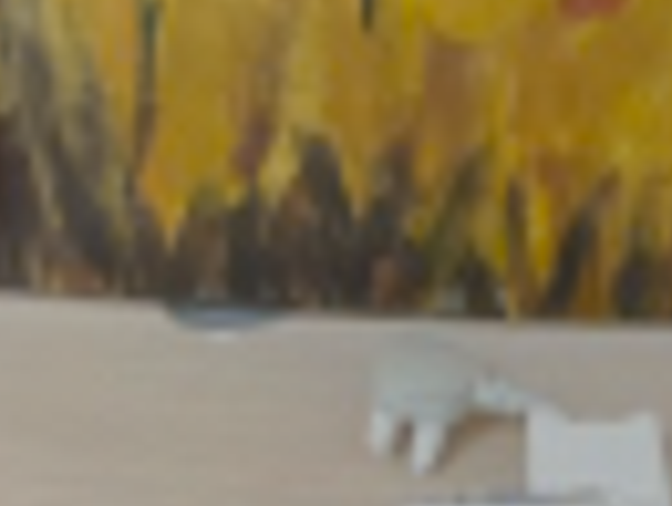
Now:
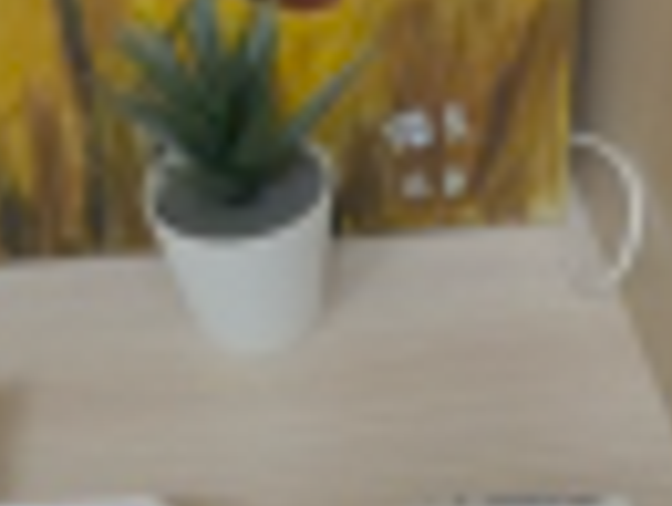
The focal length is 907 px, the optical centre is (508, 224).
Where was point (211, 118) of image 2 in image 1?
out of view
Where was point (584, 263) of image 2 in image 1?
out of view
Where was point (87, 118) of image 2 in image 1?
out of view
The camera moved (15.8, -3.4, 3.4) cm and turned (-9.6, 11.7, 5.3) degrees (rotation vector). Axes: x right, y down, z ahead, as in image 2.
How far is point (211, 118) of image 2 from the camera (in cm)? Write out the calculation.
In image 1: out of view, so can't triangulate
Depth by eye ≈ 24.9 cm
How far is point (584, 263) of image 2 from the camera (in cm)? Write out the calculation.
In image 1: out of view, so can't triangulate
Depth by eye ≈ 33.4 cm
